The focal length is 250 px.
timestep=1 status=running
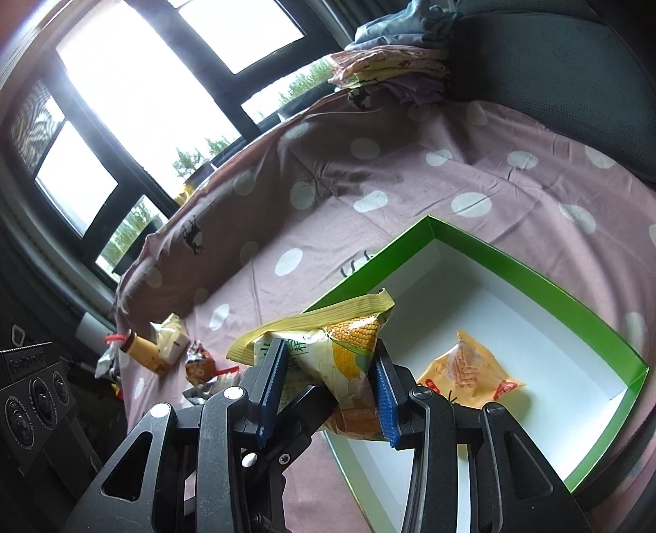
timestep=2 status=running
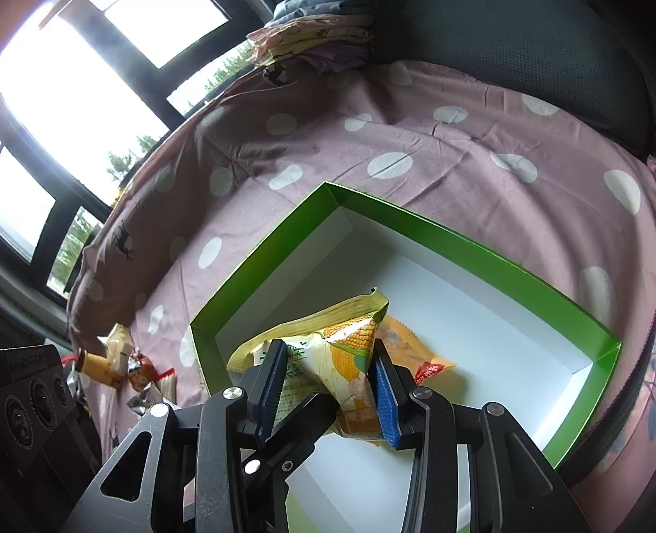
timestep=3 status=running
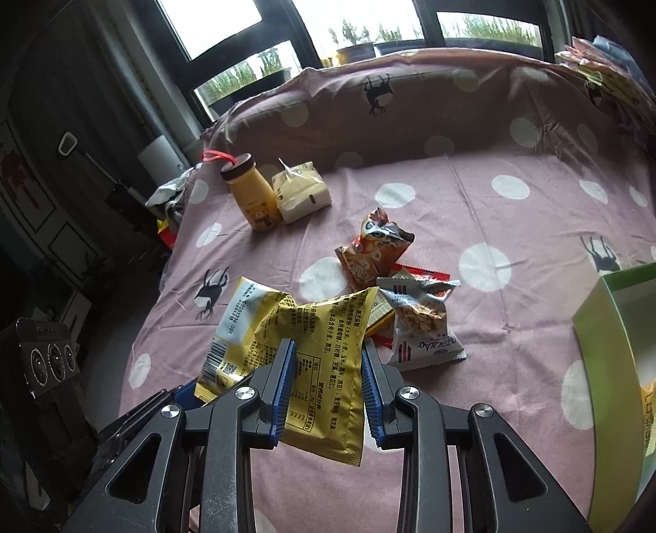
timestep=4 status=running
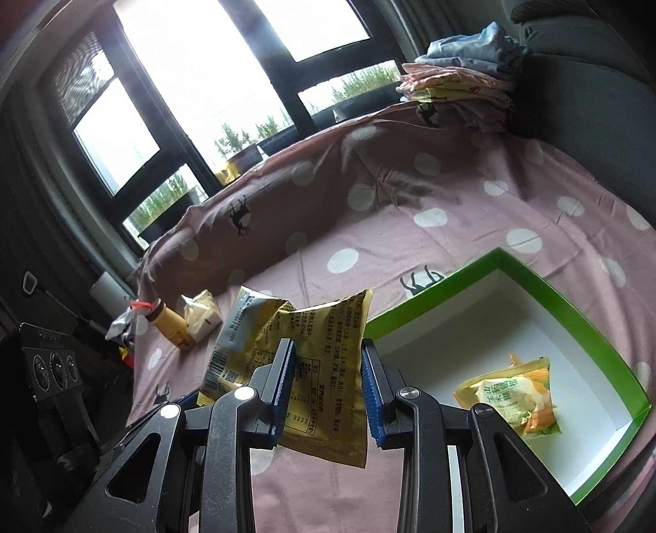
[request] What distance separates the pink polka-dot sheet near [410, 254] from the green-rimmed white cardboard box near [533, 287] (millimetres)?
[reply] Just about 230 millimetres.
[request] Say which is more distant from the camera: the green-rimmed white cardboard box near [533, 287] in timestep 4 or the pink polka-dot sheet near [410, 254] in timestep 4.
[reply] It's the pink polka-dot sheet.
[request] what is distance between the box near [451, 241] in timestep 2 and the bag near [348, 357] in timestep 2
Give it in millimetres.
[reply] Approximately 100 millimetres.
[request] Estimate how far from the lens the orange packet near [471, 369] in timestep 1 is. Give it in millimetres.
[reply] It's 167 millimetres away.
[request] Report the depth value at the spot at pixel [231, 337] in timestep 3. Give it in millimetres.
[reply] 147 millimetres, roughly.
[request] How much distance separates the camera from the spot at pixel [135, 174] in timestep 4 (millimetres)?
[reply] About 999 millimetres from the camera.
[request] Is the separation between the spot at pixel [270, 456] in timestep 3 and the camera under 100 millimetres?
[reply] no
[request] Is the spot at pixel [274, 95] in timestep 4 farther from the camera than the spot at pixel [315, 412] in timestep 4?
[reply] yes
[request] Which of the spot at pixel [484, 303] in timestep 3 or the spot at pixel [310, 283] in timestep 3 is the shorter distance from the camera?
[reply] It looks like the spot at pixel [484, 303] in timestep 3 is nearer.
